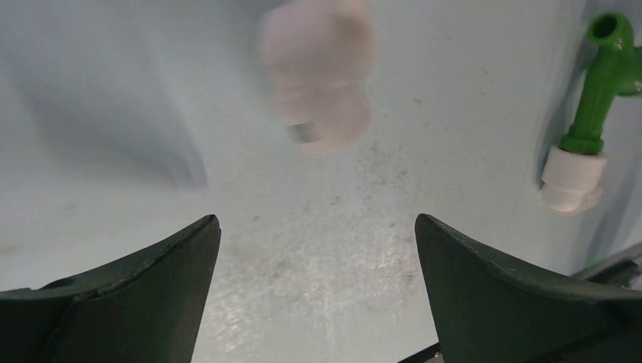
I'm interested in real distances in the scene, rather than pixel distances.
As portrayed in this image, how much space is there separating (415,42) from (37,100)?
6.81 inches

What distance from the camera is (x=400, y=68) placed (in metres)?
0.18

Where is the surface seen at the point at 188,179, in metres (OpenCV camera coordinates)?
(-0.063, -0.001, 0.153)

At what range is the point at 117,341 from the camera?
74 mm

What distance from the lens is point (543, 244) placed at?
0.34m

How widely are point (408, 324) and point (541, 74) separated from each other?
22.5 centimetres

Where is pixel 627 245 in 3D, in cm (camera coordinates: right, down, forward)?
(42.0, 8.7, 44.4)

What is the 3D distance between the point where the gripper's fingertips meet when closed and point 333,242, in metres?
0.06

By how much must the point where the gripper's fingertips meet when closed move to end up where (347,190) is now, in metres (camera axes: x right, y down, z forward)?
(0.017, -0.013, 0.047)

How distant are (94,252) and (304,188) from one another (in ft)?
0.34

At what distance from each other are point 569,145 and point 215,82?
0.862 feet

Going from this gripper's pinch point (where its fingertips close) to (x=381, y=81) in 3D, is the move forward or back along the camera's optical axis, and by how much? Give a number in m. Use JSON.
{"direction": "forward", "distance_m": 0.028}

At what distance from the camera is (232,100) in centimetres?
14.8

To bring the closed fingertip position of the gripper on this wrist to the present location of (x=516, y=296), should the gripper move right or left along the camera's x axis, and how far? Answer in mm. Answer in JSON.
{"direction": "right", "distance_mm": 47}

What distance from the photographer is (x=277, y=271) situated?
0.20m

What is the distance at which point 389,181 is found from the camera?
0.21 meters

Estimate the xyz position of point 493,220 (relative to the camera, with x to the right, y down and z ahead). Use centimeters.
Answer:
(14.6, 3.3, 27.7)

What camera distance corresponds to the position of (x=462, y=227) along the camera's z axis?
262 mm

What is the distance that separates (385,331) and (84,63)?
0.27 metres

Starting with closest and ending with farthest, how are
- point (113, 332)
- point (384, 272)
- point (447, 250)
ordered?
point (113, 332)
point (447, 250)
point (384, 272)

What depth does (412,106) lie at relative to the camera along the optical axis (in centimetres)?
19.3

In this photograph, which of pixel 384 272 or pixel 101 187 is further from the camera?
pixel 384 272

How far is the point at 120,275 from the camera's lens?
0.262 ft

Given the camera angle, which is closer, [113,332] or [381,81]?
[113,332]

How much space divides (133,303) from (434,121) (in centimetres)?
18.5

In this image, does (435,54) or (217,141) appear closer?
(217,141)

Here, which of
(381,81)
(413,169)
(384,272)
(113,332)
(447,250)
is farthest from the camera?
(384,272)
